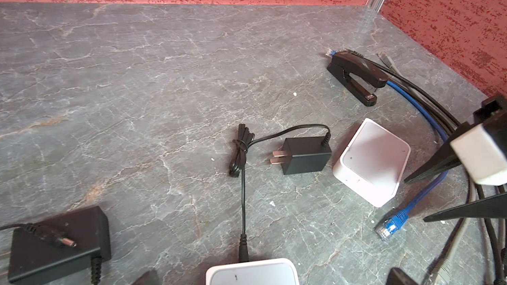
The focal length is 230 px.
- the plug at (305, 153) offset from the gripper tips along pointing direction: 15 cm
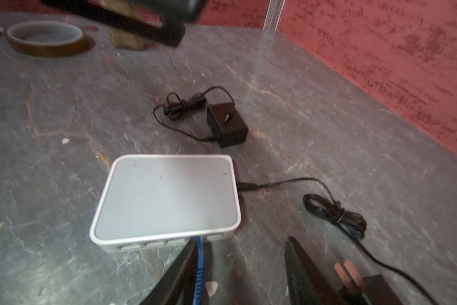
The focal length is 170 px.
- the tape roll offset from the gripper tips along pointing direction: 25 cm
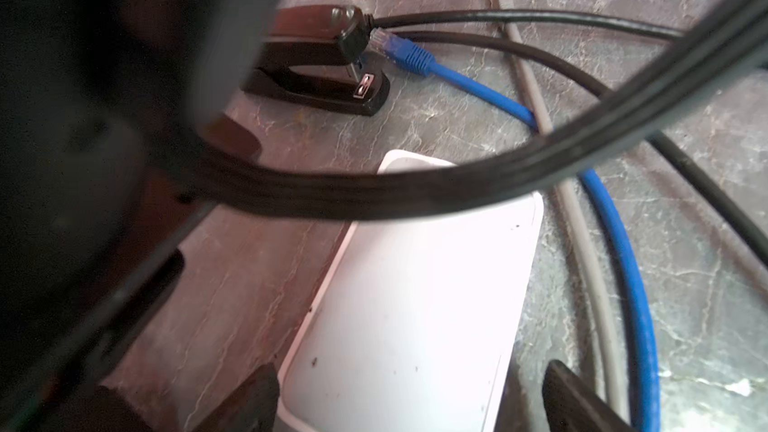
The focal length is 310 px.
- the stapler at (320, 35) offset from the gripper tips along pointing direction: 11 cm
